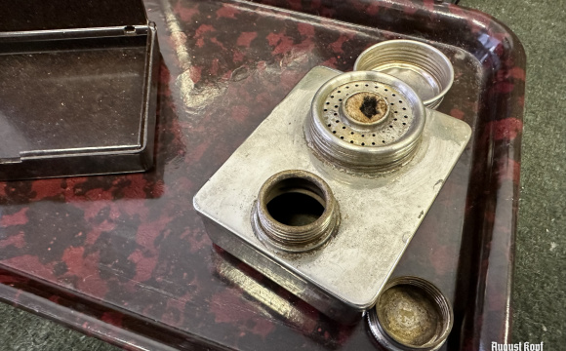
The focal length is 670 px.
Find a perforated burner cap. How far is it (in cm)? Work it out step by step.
Position in the image: (365, 122)
Edge pixels: (306, 122), (424, 122)
Span in the image = 424 - 306 = 118 px
Real span ≈ 4.0 cm
Distance = focal length · real span / span in the image = 670 · 4.0 / 118 = 22.7 cm
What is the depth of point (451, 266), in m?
0.24
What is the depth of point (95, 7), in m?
0.29
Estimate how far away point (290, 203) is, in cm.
23.3
